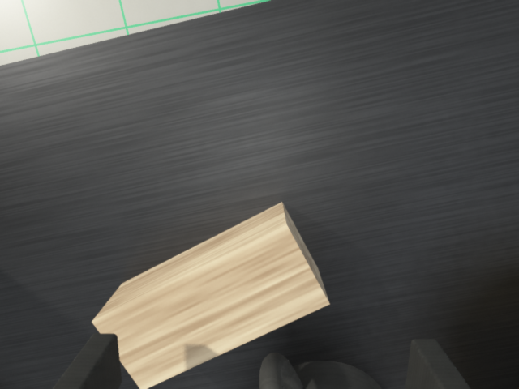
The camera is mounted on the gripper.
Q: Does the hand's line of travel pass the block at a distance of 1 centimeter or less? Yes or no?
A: No
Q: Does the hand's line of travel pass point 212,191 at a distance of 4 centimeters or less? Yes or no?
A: No
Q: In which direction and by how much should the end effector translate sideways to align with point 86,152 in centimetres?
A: left: 8.8
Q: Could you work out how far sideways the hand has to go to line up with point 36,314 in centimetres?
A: left: 12.6
